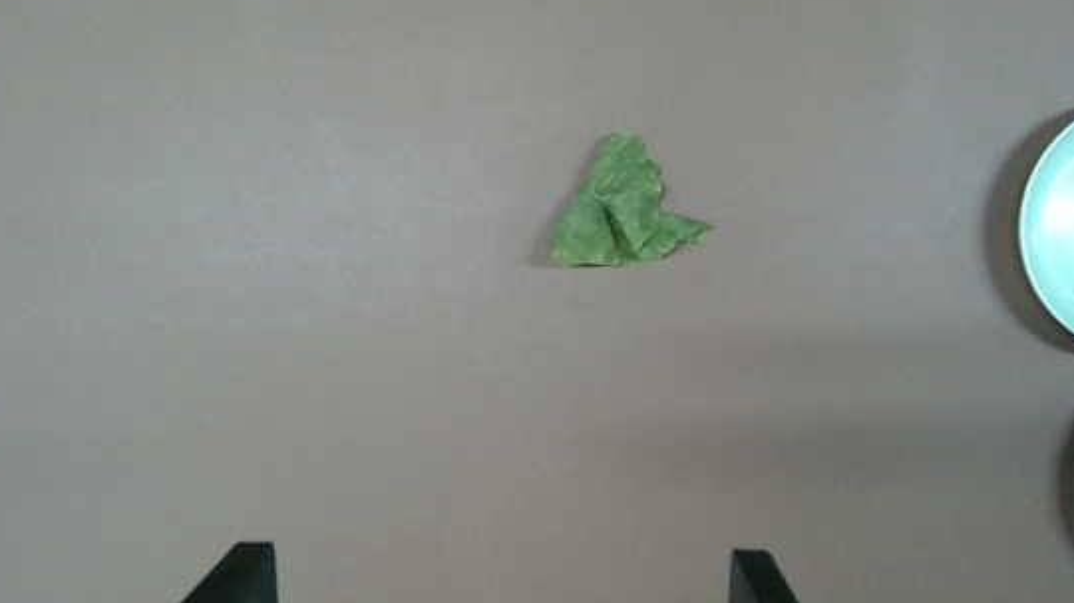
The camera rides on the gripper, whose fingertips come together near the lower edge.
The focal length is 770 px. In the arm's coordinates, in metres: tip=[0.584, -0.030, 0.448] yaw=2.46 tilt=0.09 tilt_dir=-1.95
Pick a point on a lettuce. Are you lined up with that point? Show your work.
Lettuce: pixel (619, 209)
Where the gripper would land: (557, 373)
Error right in the picture ~ 0.050 m
Error up in the picture ~ 0.126 m
Picture right, in the arm's axes = (cos(yaw), sin(yaw)) = (cos(2.46), sin(2.46)) = (-0.777, 0.630)
Picture up, in the arm's axes = (-sin(yaw), cos(yaw)) = (-0.630, -0.777)
Move = error right * picture right + error up * picture up = 0.050 * (-0.777, 0.630) + 0.126 * (-0.630, -0.777) = (-0.118, -0.066) m
New position = tip + move = (0.584, -0.030) + (-0.118, -0.066) = (0.466, -0.096) m
Distance to move = sqrt((-0.118)**2 + (-0.066)**2) = 0.135 m
Lined up (within 0.02 m)? 0.135 >= 0.02, so no
